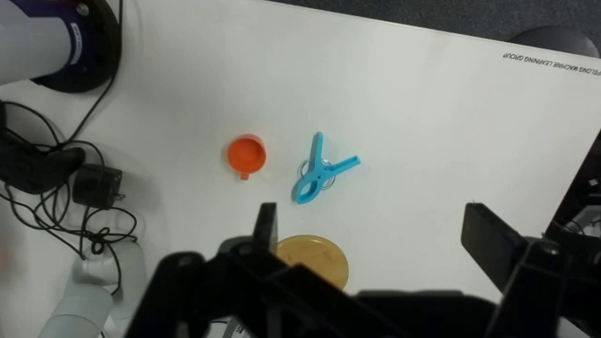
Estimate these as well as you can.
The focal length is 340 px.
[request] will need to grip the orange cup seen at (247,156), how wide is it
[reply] About 6.1 centimetres.
